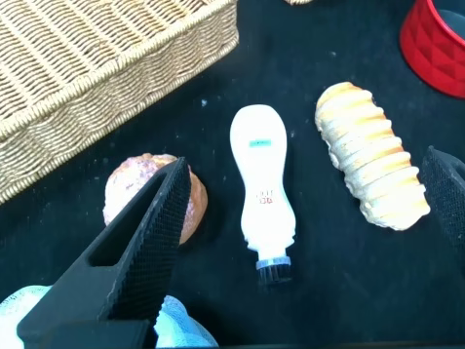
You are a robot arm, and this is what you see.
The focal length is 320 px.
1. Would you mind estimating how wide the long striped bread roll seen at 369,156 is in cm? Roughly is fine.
Approx. 6 centimetres
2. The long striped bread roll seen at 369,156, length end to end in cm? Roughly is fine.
Approx. 14 centimetres
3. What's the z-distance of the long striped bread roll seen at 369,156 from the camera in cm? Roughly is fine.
Approx. 27 centimetres
